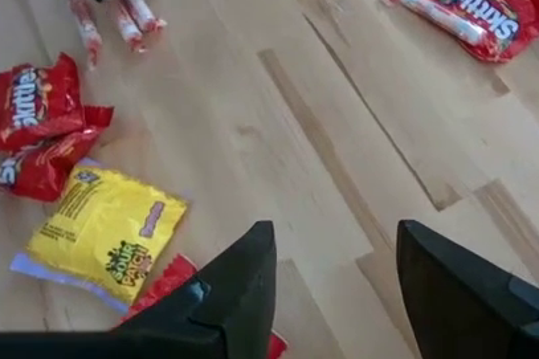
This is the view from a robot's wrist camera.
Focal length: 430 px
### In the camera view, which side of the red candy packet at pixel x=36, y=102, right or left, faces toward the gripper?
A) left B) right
B) right

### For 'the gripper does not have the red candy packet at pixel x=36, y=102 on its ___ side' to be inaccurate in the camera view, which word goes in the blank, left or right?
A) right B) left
B) left

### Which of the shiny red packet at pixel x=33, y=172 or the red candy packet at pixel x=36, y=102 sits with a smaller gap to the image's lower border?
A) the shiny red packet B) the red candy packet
A) the shiny red packet

